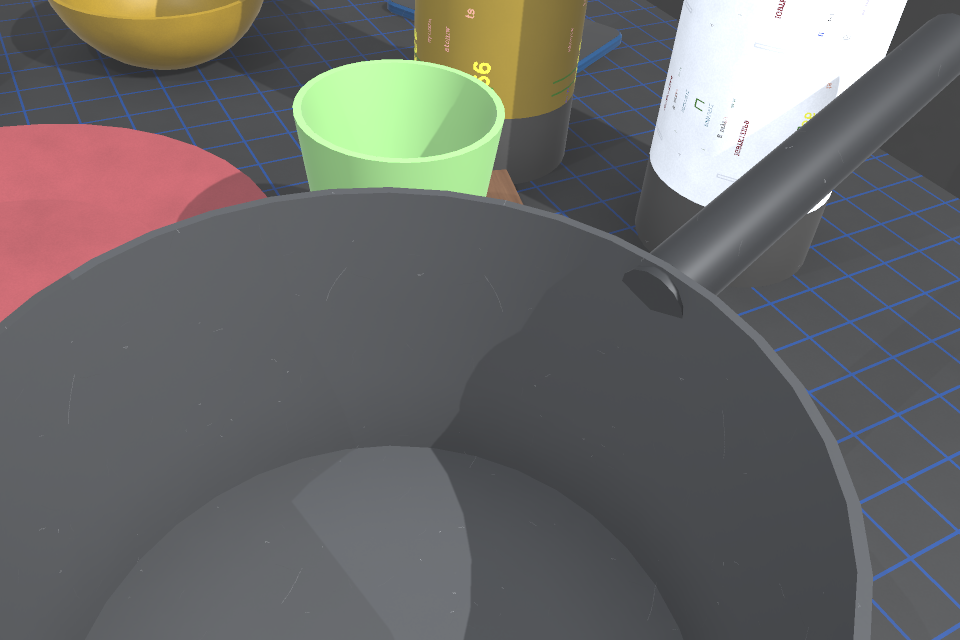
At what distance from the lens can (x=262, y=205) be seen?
0.251 m

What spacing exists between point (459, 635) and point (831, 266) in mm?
277

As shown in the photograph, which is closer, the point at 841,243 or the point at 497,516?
the point at 497,516

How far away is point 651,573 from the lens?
29.4 cm

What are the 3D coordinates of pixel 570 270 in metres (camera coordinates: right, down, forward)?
(0.027, -0.015, 0.262)

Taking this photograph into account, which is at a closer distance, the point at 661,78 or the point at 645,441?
the point at 645,441

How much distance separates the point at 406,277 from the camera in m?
0.280

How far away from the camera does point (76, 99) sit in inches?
20.25

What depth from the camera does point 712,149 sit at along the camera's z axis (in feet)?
1.261

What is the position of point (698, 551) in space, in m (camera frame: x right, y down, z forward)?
(0.065, 0.069, 0.264)

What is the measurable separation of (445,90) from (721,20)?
115mm

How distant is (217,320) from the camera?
266mm

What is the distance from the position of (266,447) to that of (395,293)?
77 millimetres

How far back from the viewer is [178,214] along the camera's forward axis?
16.65 inches

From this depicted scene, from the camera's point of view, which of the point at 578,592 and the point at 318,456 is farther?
the point at 318,456

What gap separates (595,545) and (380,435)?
0.286ft

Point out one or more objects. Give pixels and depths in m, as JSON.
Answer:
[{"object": "bowl", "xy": [159, 34], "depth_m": 0.500}]

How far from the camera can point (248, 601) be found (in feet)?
0.917
